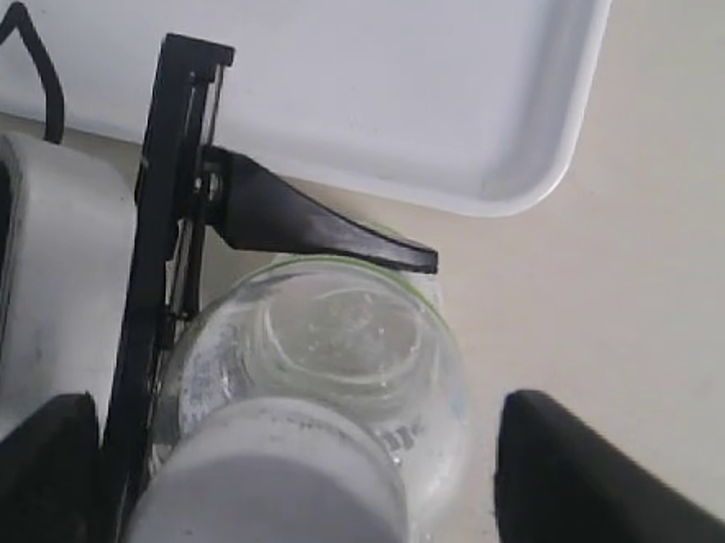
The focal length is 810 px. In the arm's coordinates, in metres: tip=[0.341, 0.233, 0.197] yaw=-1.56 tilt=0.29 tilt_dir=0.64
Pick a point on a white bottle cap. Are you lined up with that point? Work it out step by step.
White bottle cap: pixel (268, 538)
Going straight down, the gripper lands at: (303, 456)
Offset right in the image: about -0.002 m
Offset up in the image: about -0.005 m
Image right, in the arm's axes = (cos(yaw), sin(yaw)) = (cos(-1.56), sin(-1.56)) = (0.011, -1.000)
Image up, in the arm's axes = (-sin(yaw), cos(yaw)) = (1.000, 0.011)
Move = offset right * image right + offset up * image up = -0.002 * (0.011, -1.000) + (-0.005) * (1.000, 0.011) = (-0.005, 0.002) m
New position = tip + move = (0.341, 0.233) + (-0.005, 0.002) = (0.336, 0.235) m
Length of the move = sqrt((-0.005)^2 + 0.002^2) = 0.005 m
Lined up (within 0.02 m)? 0.005 < 0.02, so yes
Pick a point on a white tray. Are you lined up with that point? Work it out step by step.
White tray: pixel (410, 12)
Going straight down, the gripper lands at: (303, 456)
Offset right in the image: about 0.008 m
Offset up in the image: about 0.097 m
Image right, in the arm's axes = (cos(yaw), sin(yaw)) = (cos(-1.56), sin(-1.56)) = (0.011, -1.000)
Image up, in the arm's axes = (-sin(yaw), cos(yaw)) = (1.000, 0.011)
Move = offset right * image right + offset up * image up = 0.008 * (0.011, -1.000) + 0.097 * (1.000, 0.011) = (0.097, -0.007) m
New position = tip + move = (0.341, 0.233) + (0.097, -0.007) = (0.438, 0.226) m
Length of the move = sqrt(0.097^2 + (-0.007)^2) = 0.097 m
Lined up (within 0.02 m)? 0.097 >= 0.02, so no
